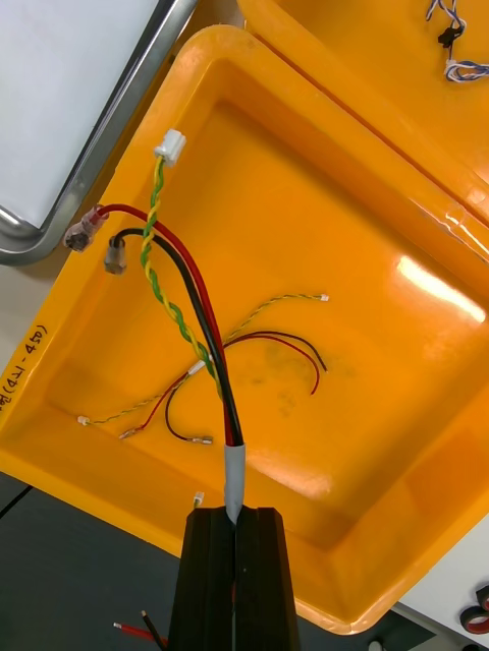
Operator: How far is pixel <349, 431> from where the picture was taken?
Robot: 34.4cm
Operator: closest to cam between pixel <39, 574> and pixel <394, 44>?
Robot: pixel <394, 44>
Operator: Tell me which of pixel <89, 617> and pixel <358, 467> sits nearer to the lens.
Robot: pixel <358, 467>
